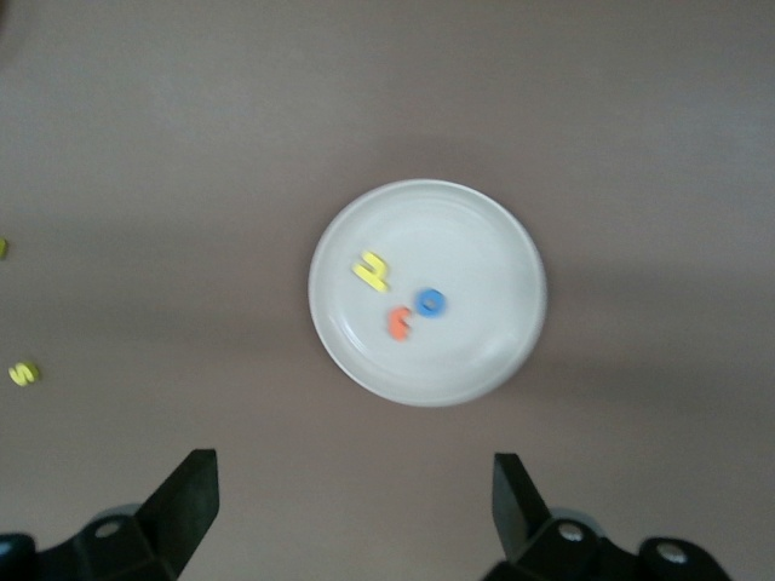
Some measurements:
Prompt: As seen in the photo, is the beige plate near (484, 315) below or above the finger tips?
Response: above

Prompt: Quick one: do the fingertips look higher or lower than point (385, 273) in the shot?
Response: lower

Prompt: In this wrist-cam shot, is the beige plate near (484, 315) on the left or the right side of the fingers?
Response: right

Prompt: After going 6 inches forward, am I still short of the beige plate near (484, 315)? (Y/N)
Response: Y

